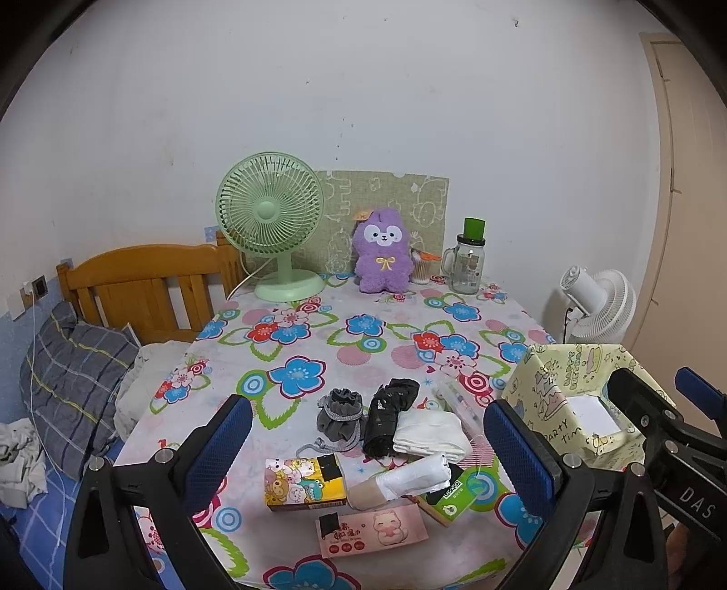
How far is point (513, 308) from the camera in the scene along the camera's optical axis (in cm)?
61.3

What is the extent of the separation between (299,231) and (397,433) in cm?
41.9

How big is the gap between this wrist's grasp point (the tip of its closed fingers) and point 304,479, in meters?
0.158

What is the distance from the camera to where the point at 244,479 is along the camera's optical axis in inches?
9.18

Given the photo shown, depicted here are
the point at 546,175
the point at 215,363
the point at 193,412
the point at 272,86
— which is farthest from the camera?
the point at 546,175

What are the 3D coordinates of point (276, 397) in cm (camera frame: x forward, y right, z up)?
(34.6, -11.8, -10.7)

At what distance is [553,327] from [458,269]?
58.5 centimetres

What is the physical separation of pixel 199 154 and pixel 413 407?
2.650ft

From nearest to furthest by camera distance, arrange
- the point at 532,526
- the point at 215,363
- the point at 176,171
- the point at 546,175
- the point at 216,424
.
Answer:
the point at 216,424 < the point at 532,526 < the point at 215,363 < the point at 176,171 < the point at 546,175

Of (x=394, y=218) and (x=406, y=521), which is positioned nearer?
(x=406, y=521)

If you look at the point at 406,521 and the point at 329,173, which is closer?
the point at 406,521

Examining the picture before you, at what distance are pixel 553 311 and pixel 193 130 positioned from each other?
1.330 metres

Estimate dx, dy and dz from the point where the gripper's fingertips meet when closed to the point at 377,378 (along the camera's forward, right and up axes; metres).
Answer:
(0.259, 0.016, -0.052)

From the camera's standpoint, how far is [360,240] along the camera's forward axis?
0.660 meters

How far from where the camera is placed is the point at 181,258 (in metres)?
0.678

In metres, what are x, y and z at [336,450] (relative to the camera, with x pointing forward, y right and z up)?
(0.277, -0.033, -0.145)

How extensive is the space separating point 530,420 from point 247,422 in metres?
0.283

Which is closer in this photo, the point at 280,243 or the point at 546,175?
the point at 280,243

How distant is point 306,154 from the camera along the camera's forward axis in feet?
2.038

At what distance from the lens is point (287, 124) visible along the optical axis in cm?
57.7

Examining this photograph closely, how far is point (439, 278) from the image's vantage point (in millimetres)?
767

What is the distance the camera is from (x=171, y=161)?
1.873 feet

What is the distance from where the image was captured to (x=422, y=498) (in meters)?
0.210

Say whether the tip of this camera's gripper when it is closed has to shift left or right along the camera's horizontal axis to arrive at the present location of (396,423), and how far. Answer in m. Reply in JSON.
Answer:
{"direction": "right", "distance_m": 0.032}

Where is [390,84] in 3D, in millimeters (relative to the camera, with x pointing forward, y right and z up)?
(539, 64, 607)

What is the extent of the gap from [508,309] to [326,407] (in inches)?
20.22

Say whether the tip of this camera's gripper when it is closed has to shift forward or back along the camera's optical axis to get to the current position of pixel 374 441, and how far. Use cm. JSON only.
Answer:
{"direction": "forward", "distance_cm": 13.1}
